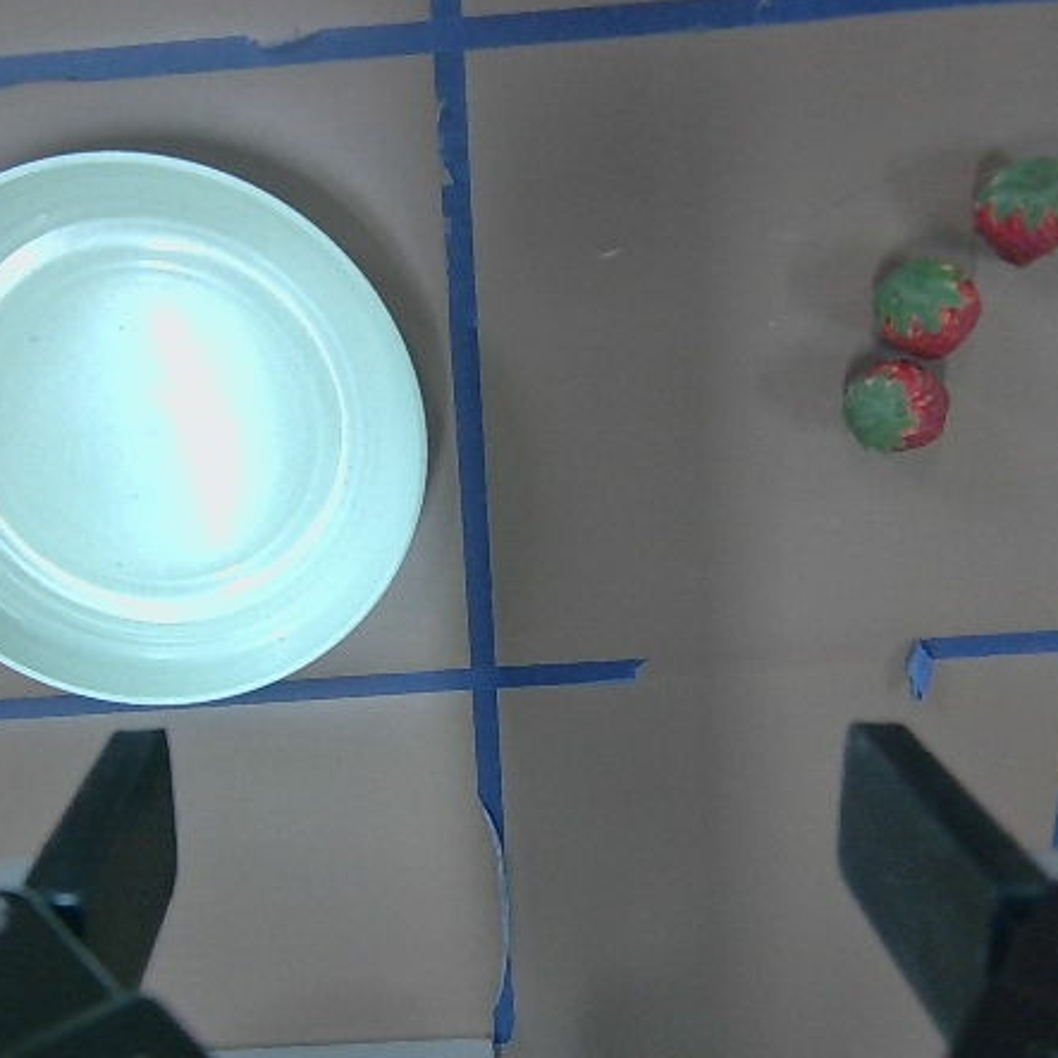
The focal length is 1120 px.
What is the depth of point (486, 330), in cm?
38.8
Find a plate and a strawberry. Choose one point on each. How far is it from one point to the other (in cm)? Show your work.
Plate: at (137, 431), depth: about 39.6 cm
Strawberry: at (1030, 208), depth: about 34.6 cm
Difference in the image plane: about 29.7 cm
Depth difference = 39.6 - 34.6 = 5.0 cm
Distance = sqrt(difference in the image plane^2 + depth difference^2) = sqrt(29.7^2 + 5.0^2) = 30.1 cm
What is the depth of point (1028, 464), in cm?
40.5
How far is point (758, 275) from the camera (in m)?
0.381
